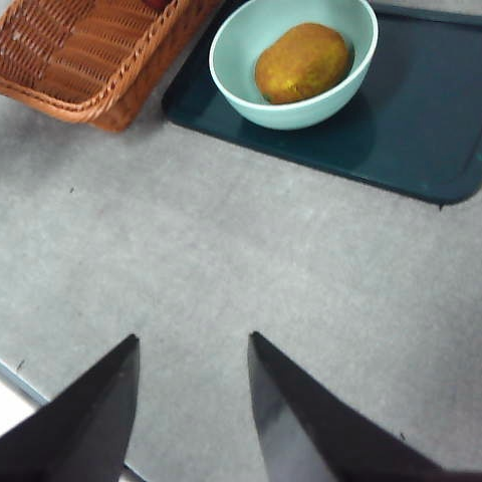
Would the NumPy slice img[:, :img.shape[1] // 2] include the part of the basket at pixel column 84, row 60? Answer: yes
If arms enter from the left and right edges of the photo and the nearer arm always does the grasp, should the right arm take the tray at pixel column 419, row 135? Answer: yes
